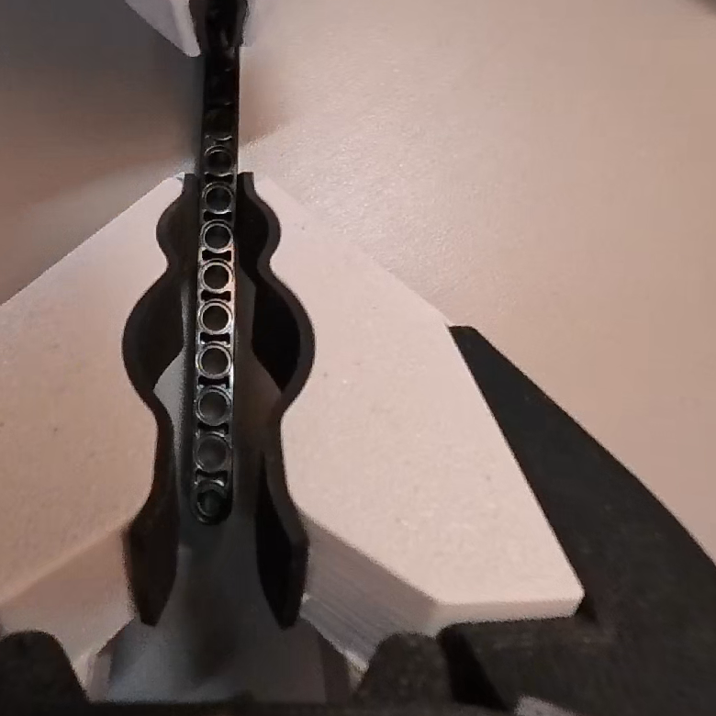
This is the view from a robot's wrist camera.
Question: Of the two, the spot at x=714, y=577 and the spot at x=317, y=61, which one is farther back? Answer in a sentence.
Answer: That's the spot at x=317, y=61.

Question: Who's closer to the camera, the spot at x=568, y=308 or the spot at x=333, y=610? Tell me briefly.
Answer: The spot at x=333, y=610, it seems.

Question: Work out how far the spot at x=597, y=670 is from the camera's viewpoint. Tell me briefly.
Answer: Looks like 6.8 centimetres.

Question: distance from the spot at x=597, y=670 to the spot at x=333, y=610? Answer in a sentence.
Answer: The distance is about 2.3 centimetres.

Question: How far into the scene is the spot at x=490, y=664, counting from the camera? Tell me briefly.
Answer: Close to 6.7 centimetres.

Question: Tell me how far it is between the spot at x=714, y=577 and the spot at x=490, y=664. Answer in a sentence.
Answer: My estimate is 2.3 centimetres.

